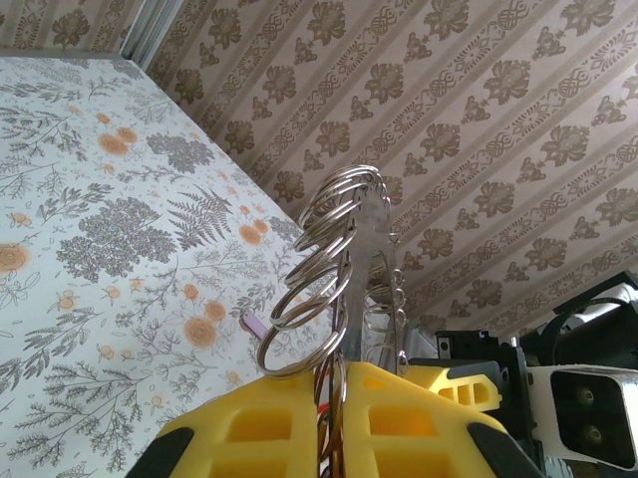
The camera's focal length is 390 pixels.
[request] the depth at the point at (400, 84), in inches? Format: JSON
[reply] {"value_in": 26.1}
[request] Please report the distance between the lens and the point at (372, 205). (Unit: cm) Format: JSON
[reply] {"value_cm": 13.5}
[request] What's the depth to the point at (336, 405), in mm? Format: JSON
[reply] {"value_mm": 82}
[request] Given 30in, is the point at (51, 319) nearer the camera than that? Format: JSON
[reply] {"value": true}
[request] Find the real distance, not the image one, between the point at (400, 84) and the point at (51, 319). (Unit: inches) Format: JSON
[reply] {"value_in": 23.6}
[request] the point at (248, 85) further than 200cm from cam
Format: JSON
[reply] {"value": false}
